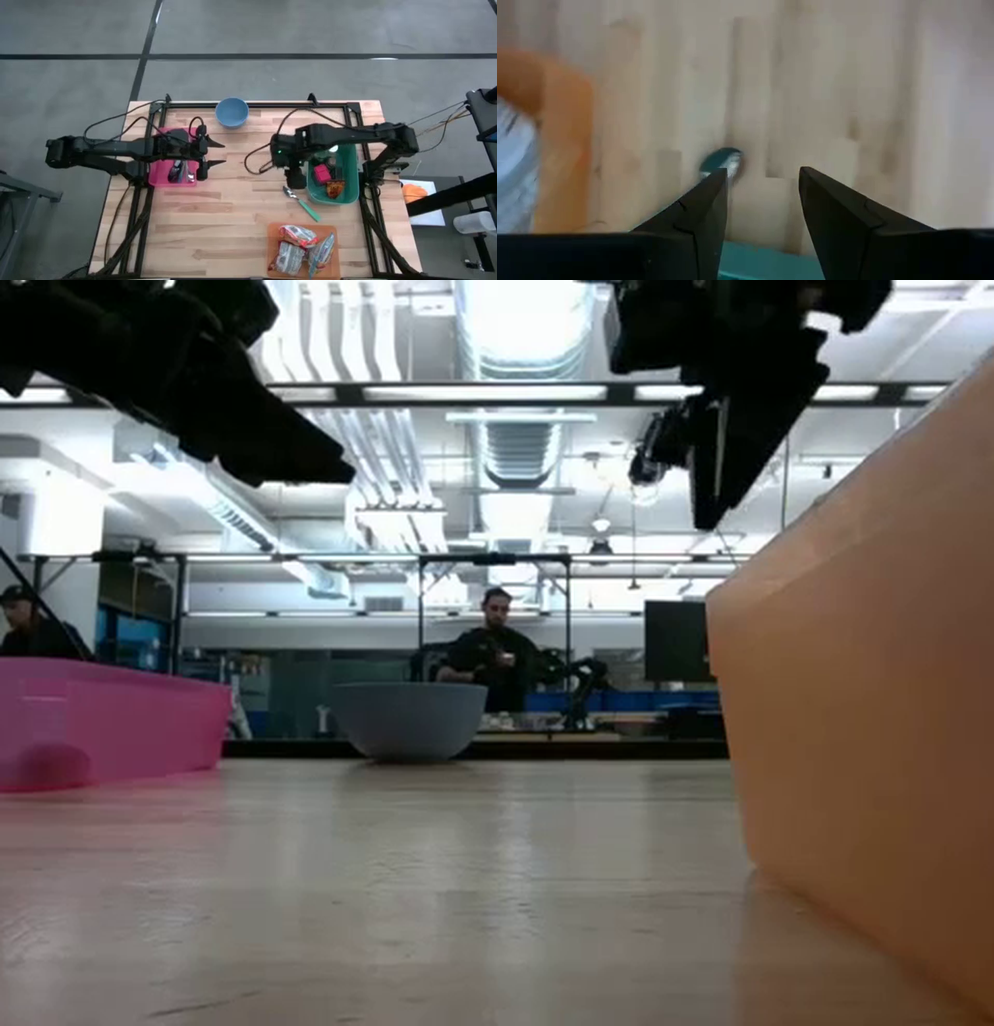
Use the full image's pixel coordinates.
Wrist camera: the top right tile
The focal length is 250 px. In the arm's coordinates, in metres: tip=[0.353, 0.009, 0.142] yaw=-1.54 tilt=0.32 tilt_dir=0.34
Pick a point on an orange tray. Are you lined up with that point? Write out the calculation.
Orange tray: at (563, 140)
Going straight down, the gripper lands at: (770, 146)
Error right in the picture: about -0.185 m
Error up in the picture: about 0.010 m
Picture right, in the arm's axes = (cos(yaw), sin(yaw)) = (cos(-1.54), sin(-1.54)) = (0.031, -1.000)
Picture up, in the arm's axes = (-sin(yaw), cos(yaw)) = (1.000, 0.031)
Move = error right * picture right + error up * picture up = -0.185 * (0.031, -1.000) + 0.010 * (1.000, 0.031) = (0.004, 0.185) m
Target = tip + move = (0.353, 0.009) + (0.004, 0.185) = (0.357, 0.194) m
Distance to move = sqrt(0.004^2 + 0.185^2) = 0.185 m
Lined up (within 0.02 m)? 0.185 >= 0.02, so no
